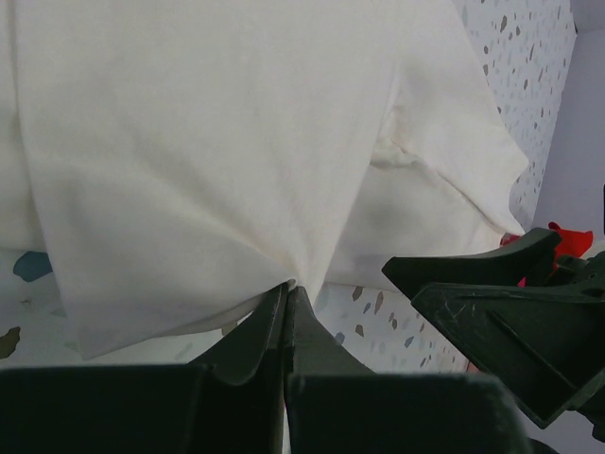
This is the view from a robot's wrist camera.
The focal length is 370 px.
Is the spot at pixel (557, 238) nearer than 30cm to the camera or not? (Y/N)
Y
Looking at this photo, what's the depth of the spot at pixel (426, 27) in centimeters?
29.3
Checking: how far is the spot at pixel (353, 367) from my camera right now in centimeters?
7.7
In this photo, does the spot at pixel (376, 110) lie less than 20cm from the point the shot was taken from? (Y/N)
N
distance the spot at pixel (477, 59) and the spot at pixel (426, 27)
Give it in centimeters.
13.6
